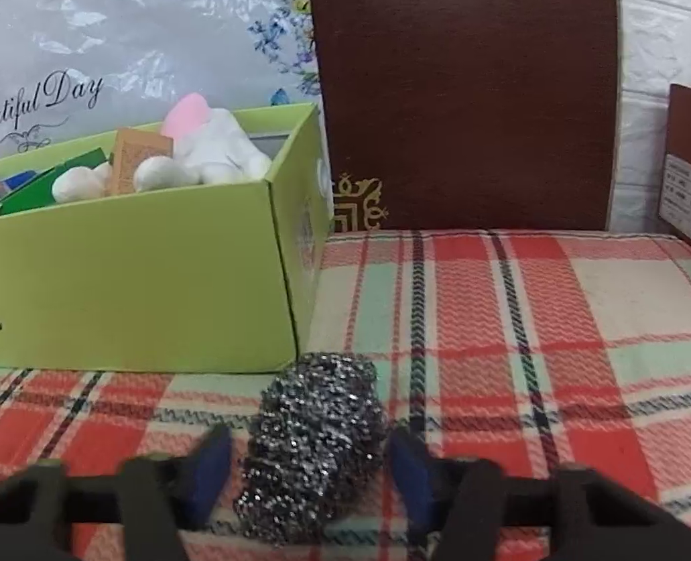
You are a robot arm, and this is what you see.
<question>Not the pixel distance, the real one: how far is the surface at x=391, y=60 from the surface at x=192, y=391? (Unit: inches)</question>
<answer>9.2</answer>
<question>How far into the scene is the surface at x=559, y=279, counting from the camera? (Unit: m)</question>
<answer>0.263</answer>
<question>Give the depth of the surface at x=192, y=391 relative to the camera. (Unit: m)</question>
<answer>0.210</answer>
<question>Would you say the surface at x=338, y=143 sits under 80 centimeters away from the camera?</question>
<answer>yes</answer>
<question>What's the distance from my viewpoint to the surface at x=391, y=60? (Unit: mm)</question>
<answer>301</answer>
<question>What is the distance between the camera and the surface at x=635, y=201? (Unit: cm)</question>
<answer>35.6</answer>
